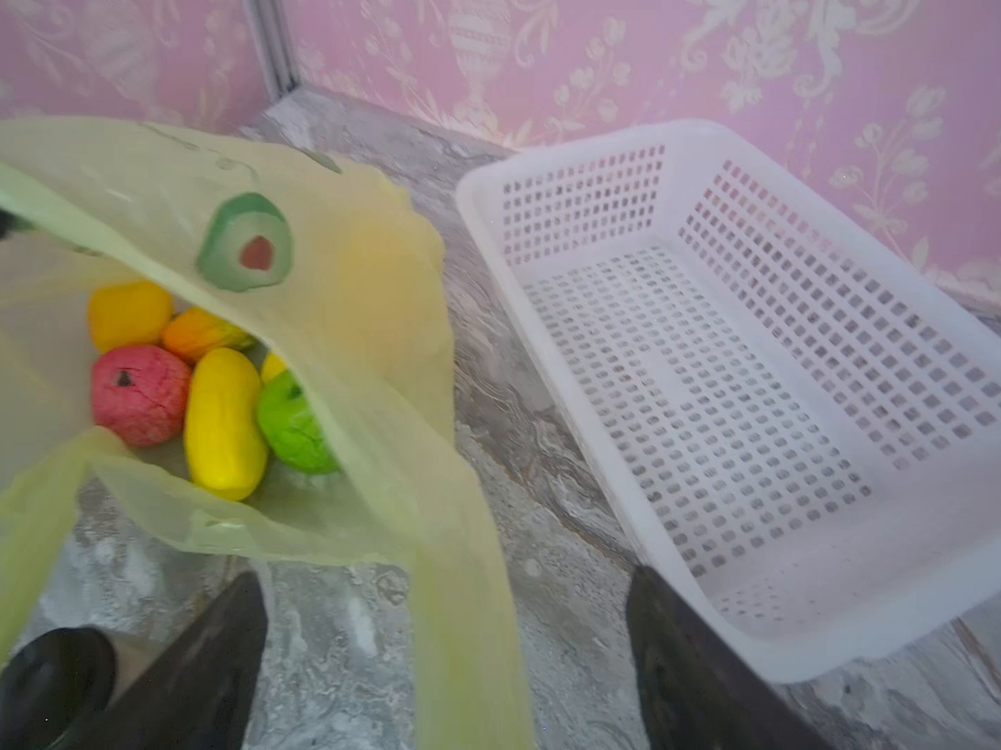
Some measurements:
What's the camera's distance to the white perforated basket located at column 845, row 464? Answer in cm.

The white perforated basket located at column 845, row 464 sits about 34.5 cm away.

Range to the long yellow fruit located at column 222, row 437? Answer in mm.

Somewhere near 316 mm.

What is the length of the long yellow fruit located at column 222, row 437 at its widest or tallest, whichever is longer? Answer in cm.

Around 11.0 cm, longest side.

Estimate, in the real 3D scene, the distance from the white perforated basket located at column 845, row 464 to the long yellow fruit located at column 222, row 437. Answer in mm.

Roughly 446 mm.

